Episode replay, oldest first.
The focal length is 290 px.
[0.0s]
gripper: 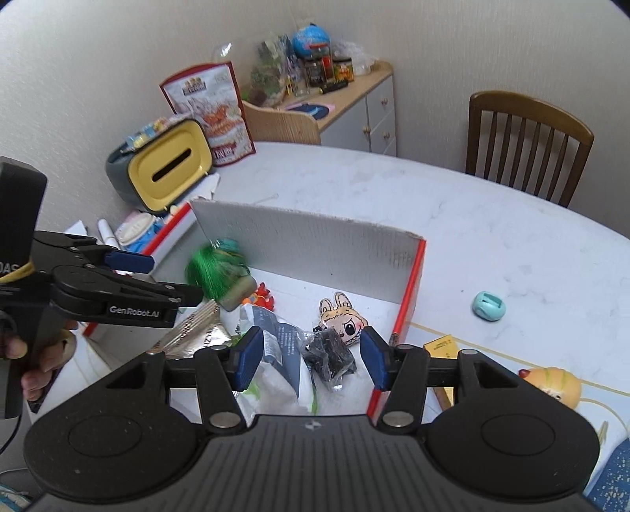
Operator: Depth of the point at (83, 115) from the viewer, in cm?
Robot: 42.2
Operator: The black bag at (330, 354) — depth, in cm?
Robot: 25.8
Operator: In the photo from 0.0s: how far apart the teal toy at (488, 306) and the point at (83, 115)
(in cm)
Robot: 77.6
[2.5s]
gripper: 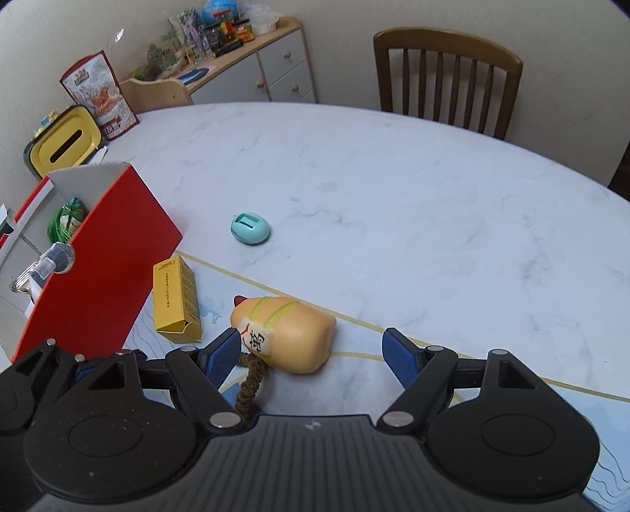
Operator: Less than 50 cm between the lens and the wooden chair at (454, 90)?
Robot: no
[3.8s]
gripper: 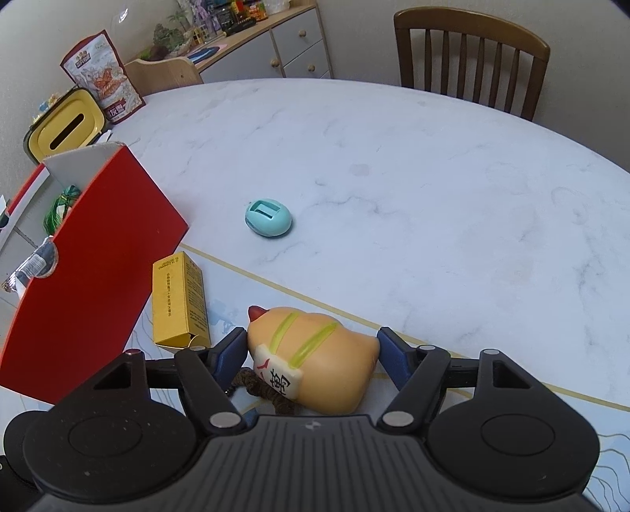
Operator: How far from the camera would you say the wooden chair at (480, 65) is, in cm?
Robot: 61.7
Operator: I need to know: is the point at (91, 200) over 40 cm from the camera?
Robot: no
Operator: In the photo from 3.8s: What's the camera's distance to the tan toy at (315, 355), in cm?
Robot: 11.6
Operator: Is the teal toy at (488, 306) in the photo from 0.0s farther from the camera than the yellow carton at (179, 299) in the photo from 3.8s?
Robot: yes
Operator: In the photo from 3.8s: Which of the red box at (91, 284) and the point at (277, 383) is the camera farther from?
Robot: red box at (91, 284)
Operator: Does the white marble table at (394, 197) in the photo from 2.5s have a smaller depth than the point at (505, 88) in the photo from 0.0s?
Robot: yes
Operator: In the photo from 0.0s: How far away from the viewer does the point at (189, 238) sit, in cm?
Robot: 35.2
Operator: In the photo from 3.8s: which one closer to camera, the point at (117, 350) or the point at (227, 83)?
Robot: point at (117, 350)
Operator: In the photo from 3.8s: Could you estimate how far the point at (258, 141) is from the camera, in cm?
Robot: 31.9
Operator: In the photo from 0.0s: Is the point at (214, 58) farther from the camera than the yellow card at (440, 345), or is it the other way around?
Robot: point at (214, 58)
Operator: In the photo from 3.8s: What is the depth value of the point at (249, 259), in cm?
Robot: 23.4
